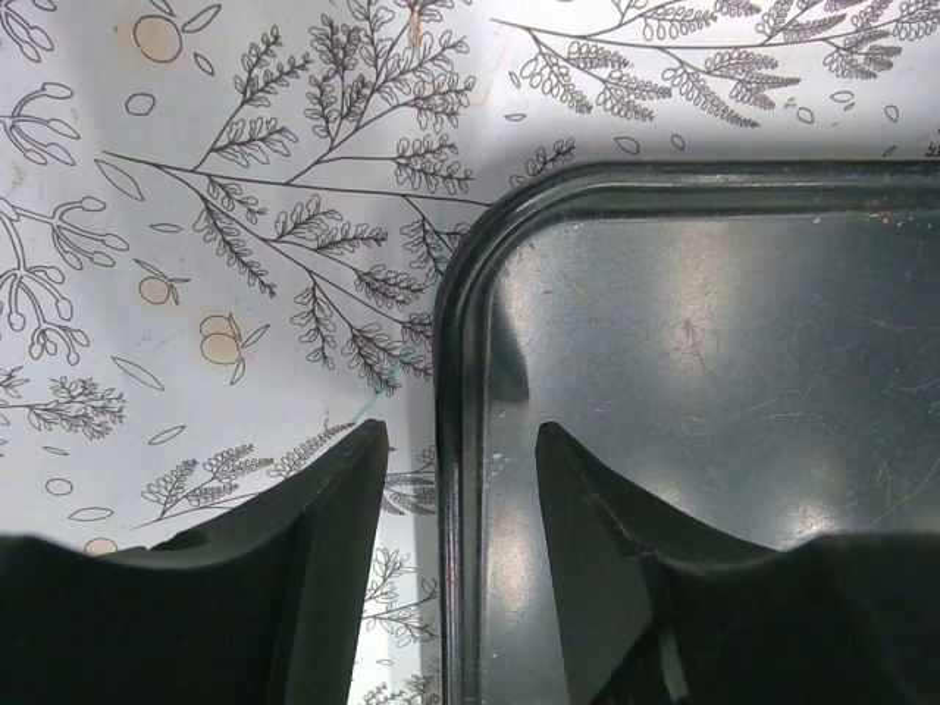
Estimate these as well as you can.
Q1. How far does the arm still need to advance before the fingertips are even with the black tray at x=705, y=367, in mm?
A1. approx. 23mm

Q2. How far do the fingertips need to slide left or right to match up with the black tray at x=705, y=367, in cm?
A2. right: 7.2cm

